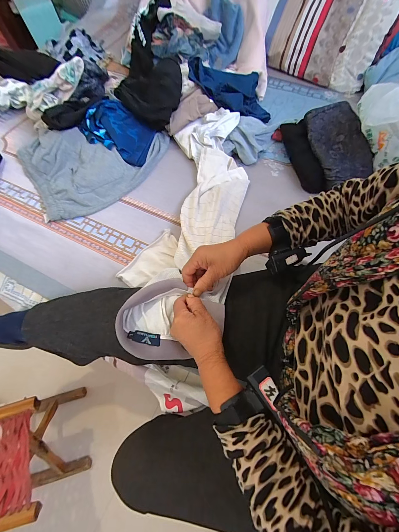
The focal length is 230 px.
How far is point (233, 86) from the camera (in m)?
0.721
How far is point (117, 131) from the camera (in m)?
0.686
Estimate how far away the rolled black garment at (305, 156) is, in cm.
70.0
